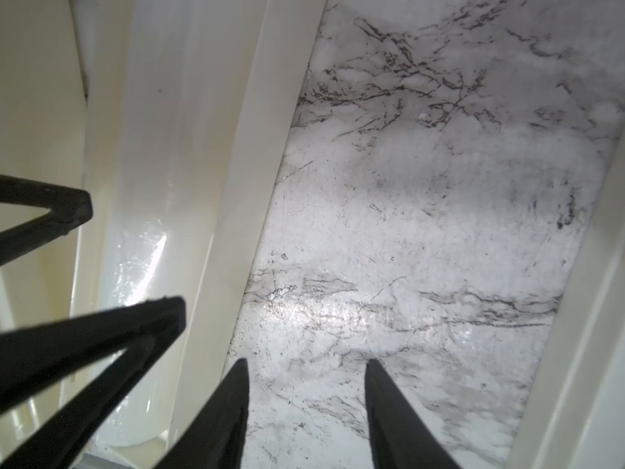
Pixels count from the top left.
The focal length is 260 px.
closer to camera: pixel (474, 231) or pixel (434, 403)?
Pixel (474, 231).

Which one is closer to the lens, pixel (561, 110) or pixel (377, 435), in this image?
Pixel (377, 435).

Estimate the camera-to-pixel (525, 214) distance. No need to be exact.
~0.15 metres.

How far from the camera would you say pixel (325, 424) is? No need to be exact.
~0.21 metres.

